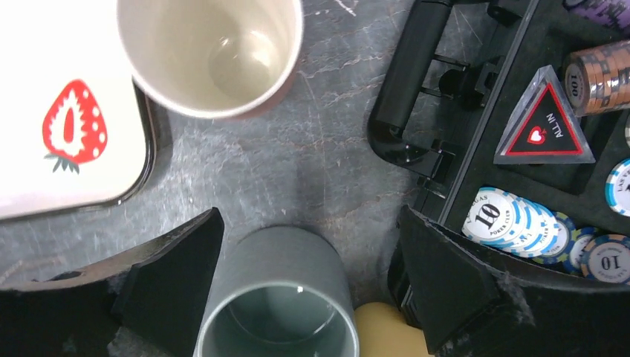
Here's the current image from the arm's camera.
Question: How distant is the surface at (245,264) from the surface at (177,211)?
Answer: Roughly 86 millimetres

Question: how much behind the surface at (245,264) is the surface at (131,204)
Answer: Roughly 48 millimetres

Question: What's the length of the vector from the surface at (454,149) to the surface at (131,204)?
Answer: Roughly 238 millimetres

Question: Does the surface at (283,320) appear deeper in the image than the surface at (454,149)?
Answer: Yes

